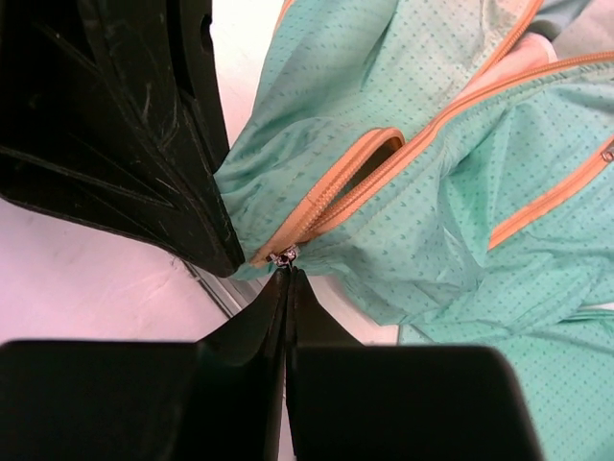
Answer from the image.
Prompt: which one is more distant the surface at 38,240 or the surface at 392,77
Answer in a sentence.
Response: The surface at 38,240 is the farther one.

Prompt: Taking the surface at 560,201 as the reference, how far behind it is the surface at 404,334 in depth (centimeters)? Answer in a sentence.
Response: It's 4.3 cm farther away.

Prompt: I want to know how far the surface at 582,261 is from the surface at 404,334. Give it in centimeters. Tell me briefly.
Response: Just about 13.4 cm.

Prompt: distance from camera to the surface at 217,254 (centimeters)? Answer in a sentence.
Response: The surface at 217,254 sits about 13.0 cm away.

Prompt: Estimate the distance between the camera and the surface at 576,279. Give it in centimeters. Tell me briefly.
Response: Looks like 25.7 cm.

Prompt: If I'm looking through this camera, how far away is the surface at 582,261 (centimeters)? Tell me briefly.
Response: 25.6 cm, roughly.

Prompt: dist the surface at 392,77 to the surface at 38,240 (centimeters)? Answer in a sentence.
Response: I get 35.6 cm.

